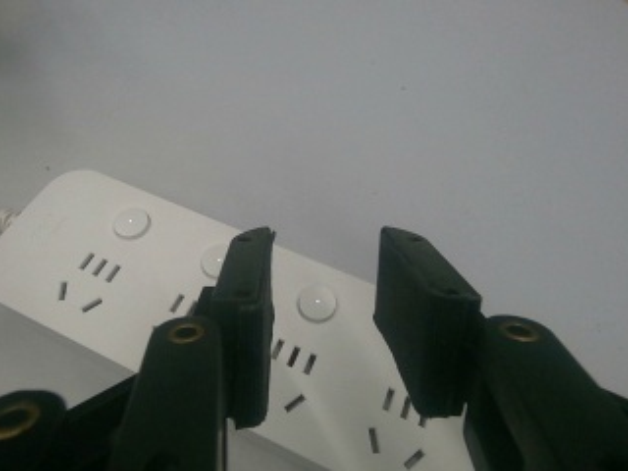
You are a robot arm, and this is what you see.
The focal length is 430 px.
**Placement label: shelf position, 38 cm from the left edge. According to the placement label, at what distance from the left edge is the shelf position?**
The shelf position is 38 cm from the left edge.

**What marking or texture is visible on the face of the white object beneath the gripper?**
The white face is marked with groups of narrow, dark slots.

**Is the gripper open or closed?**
The gripper is open.

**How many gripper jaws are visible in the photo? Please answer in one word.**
Two

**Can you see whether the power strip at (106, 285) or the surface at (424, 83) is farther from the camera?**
the surface at (424, 83)

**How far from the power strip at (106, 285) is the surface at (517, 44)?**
about 31.0 cm

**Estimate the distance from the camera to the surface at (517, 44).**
about 31.1 cm

